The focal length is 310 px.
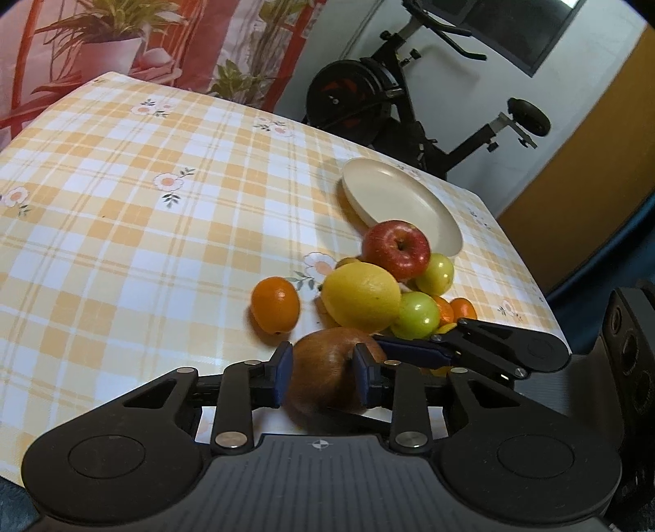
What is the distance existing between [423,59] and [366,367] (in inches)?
66.58

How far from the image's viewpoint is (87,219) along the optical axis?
0.661ft

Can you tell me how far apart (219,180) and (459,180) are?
1449mm

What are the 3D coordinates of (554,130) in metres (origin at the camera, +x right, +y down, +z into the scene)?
(1.107, -0.694, 1.002)

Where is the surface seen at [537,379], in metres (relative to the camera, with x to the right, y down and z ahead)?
(0.126, 0.059, 0.137)

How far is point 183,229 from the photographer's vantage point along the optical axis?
0.244 meters

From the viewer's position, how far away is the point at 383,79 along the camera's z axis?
3.755 ft

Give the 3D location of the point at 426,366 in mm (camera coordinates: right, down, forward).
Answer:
(70, 59, 188)

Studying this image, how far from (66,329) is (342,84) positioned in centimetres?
150.3

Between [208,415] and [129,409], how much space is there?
0.376ft

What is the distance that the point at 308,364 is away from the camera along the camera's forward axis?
15.7cm

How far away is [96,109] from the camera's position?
0.953 ft

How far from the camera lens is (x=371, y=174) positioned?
1.430 ft

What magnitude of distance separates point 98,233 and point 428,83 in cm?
162.2

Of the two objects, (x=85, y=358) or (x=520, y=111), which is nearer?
(x=85, y=358)

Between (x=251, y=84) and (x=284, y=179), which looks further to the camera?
(x=251, y=84)

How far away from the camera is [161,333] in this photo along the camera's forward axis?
18.3 centimetres

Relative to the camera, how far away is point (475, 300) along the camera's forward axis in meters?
0.373

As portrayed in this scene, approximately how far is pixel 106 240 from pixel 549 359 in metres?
0.327

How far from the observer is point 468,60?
1092 mm

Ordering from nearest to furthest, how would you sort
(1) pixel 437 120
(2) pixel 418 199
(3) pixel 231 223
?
(3) pixel 231 223, (2) pixel 418 199, (1) pixel 437 120

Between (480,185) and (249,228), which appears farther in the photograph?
(480,185)

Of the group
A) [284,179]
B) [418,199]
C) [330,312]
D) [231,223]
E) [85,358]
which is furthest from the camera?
[418,199]
